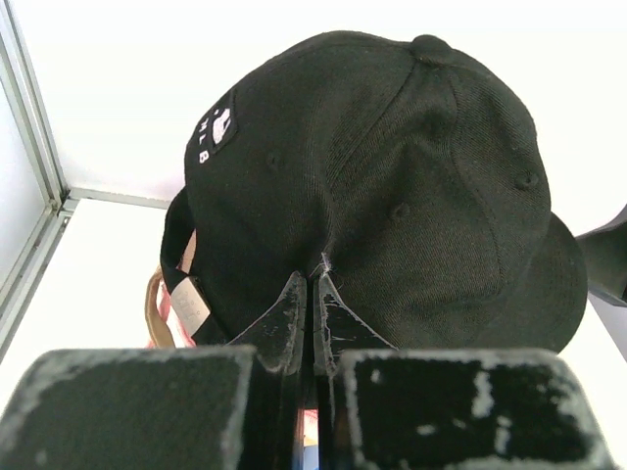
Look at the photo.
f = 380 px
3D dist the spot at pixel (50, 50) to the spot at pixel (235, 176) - 54.9 centimeters
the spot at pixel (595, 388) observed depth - 73.0 centimeters
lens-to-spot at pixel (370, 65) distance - 14.9 centimeters
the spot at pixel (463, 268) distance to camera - 15.1 centimeters
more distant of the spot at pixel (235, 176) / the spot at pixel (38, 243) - The spot at pixel (38, 243)
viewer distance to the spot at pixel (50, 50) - 52.5 centimeters
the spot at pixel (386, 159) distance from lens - 14.8 centimeters
